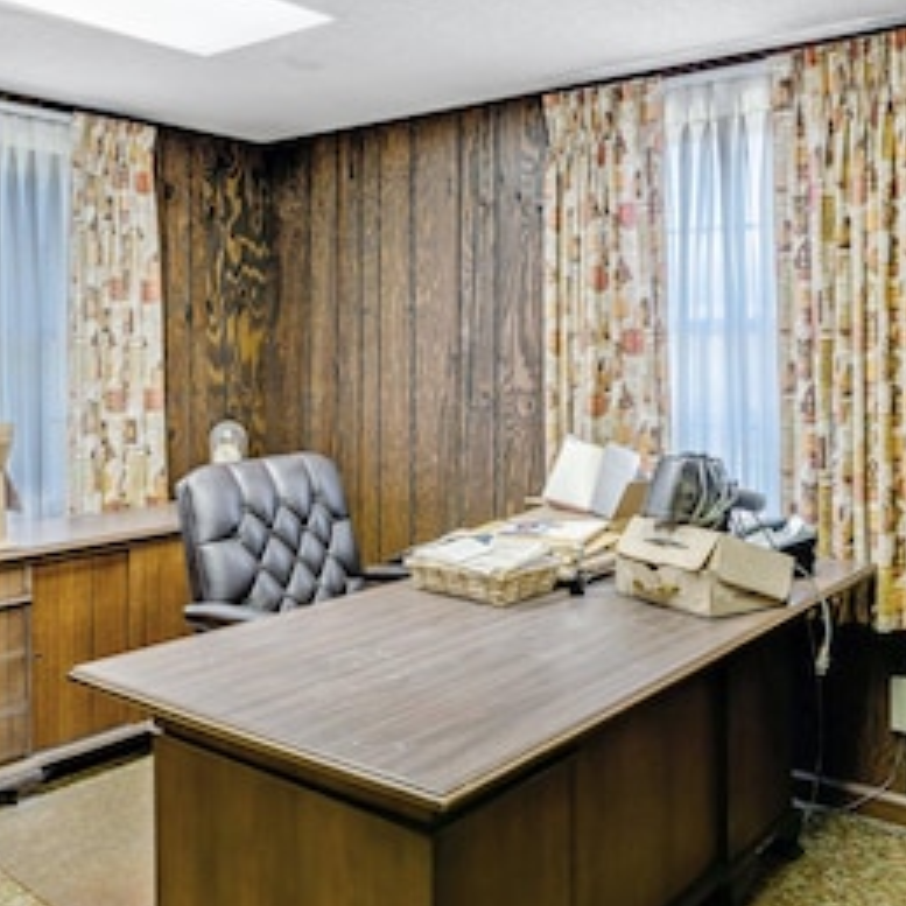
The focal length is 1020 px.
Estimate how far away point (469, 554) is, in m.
2.789
